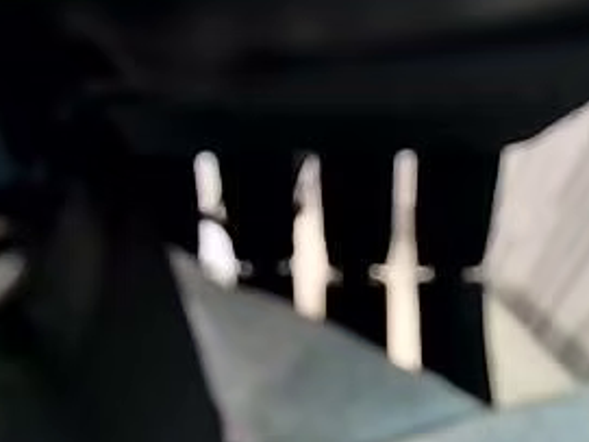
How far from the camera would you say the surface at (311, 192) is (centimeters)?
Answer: Around 13.7 cm.
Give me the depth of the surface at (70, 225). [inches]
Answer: 2.8 in from the camera.
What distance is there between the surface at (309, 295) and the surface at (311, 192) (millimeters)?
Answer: Just about 21 mm.
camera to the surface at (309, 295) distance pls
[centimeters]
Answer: About 13.7 cm.
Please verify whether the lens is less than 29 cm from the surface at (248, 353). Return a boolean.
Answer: True
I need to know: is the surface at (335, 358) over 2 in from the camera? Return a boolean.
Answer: True
